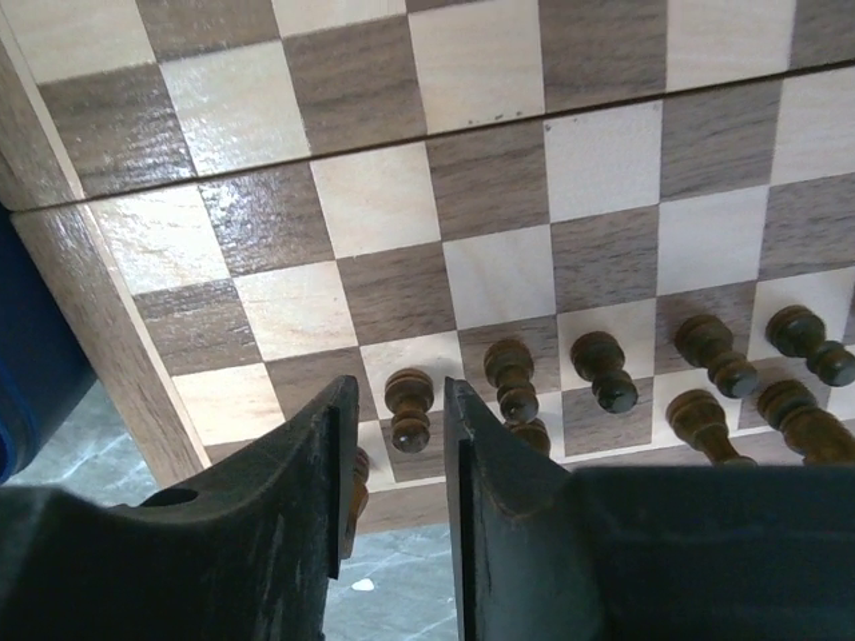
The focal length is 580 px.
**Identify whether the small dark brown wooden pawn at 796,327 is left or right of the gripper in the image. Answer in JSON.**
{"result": "right"}

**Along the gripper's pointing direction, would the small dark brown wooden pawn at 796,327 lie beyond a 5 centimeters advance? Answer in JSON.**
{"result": false}

